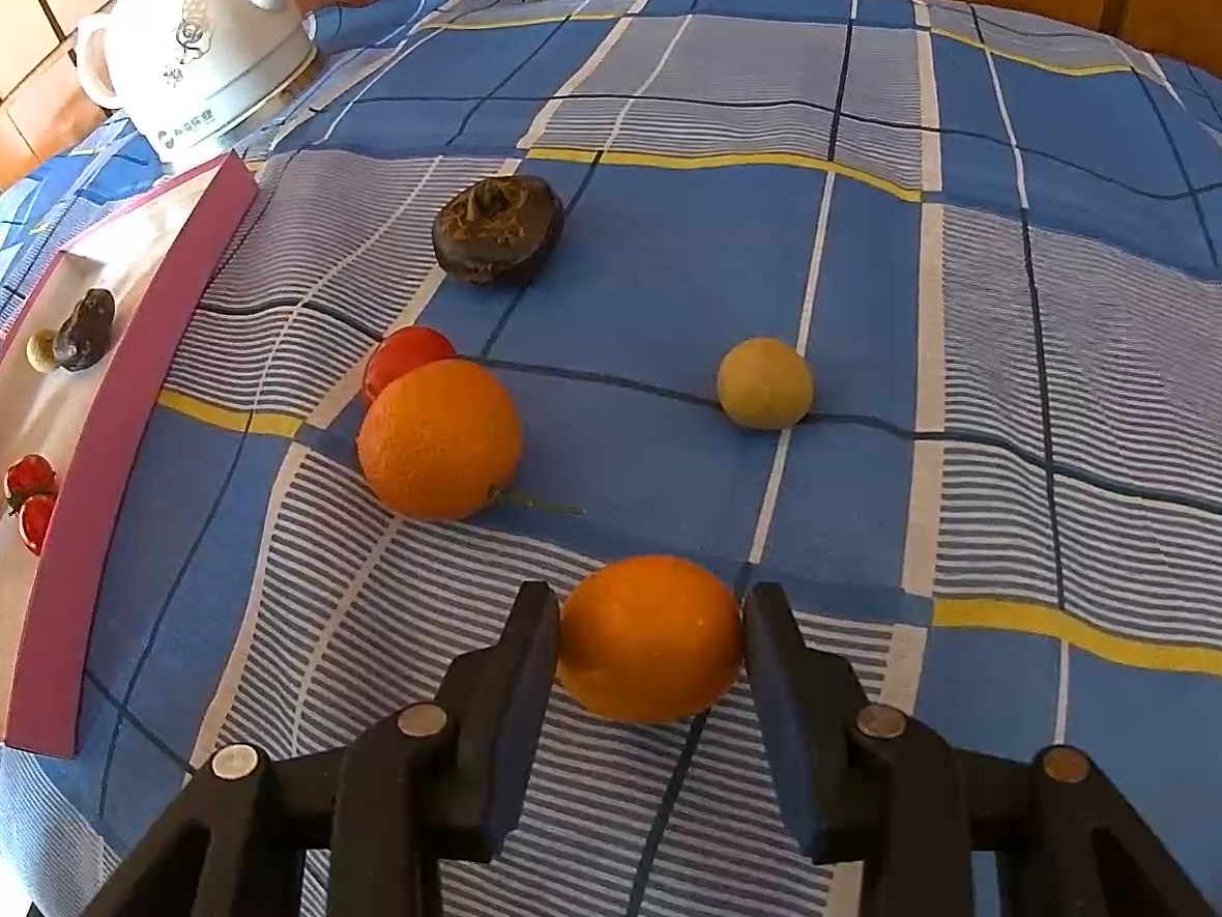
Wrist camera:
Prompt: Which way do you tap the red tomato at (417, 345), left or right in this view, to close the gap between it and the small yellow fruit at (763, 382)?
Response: right

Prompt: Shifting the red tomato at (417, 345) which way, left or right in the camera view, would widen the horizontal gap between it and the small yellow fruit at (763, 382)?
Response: left

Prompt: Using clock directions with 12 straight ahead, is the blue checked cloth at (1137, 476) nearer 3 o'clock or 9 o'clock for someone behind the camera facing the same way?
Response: 3 o'clock

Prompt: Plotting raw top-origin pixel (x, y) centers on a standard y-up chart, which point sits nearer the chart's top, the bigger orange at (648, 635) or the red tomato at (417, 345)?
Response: the bigger orange

